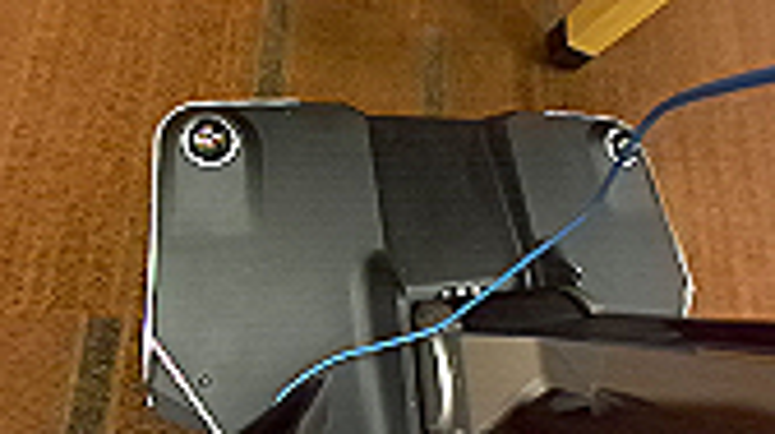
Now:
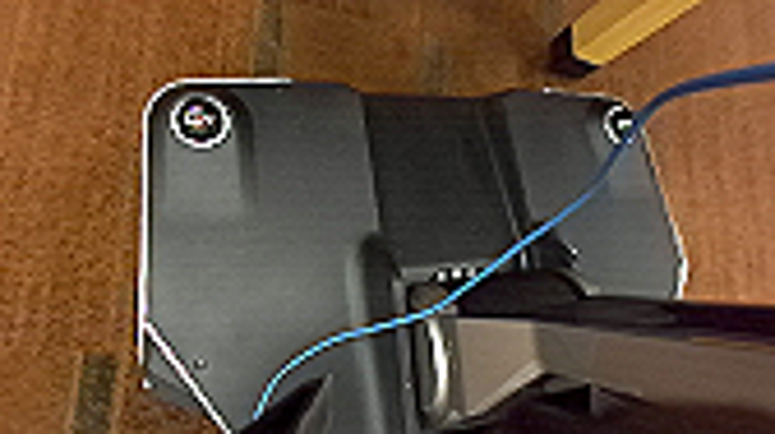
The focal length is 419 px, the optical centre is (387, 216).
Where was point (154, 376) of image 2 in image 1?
[159, 394]
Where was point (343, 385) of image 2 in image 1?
[347, 404]
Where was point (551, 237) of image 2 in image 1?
[553, 256]
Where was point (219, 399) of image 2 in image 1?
[223, 418]
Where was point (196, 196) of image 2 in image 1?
[204, 214]
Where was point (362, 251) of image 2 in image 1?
[366, 269]
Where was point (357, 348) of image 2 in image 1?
[361, 366]
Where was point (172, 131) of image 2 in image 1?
[182, 149]
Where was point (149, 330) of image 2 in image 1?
[155, 347]
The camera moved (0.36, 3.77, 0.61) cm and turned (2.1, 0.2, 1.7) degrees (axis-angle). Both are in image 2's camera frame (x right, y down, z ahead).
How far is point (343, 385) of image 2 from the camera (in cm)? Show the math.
Match in image 1: (347, 404)
Lens distortion: small
Without the rotation = (347, 404) rotated by (-2.1, -0.2, -1.7) degrees = (351, 424)
Parallax in y = 424 − 385 = 39 px
Pixels from centre = 424 − 216 = 208 px
Depth = (focal length × move down − pixels from centre × move ahead) / parallax = (419 × 3.77 − 208 × 0.61) / 39 = (1579.63 − 126.88) / 39 = 1452.75 / 39 = 37.2 cm
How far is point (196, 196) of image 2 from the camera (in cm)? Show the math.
Match in image 1: (204, 214)
Lens distortion: small
Without the rotation = (204, 214) rotated by (-2.1, -0.2, -1.7) degrees = (202, 235)
Parallax in y = 235 − 196 = 39 px
Pixels from centre = 235 − 216 = 19 px
Depth = (focal length × move down − pixels from centre × move ahead) / parallax = (419 × 3.77 − 19 × 0.61) / 39 = (1579.63 − 11.59) / 39 = 1568.04 / 39 = 40.2 cm
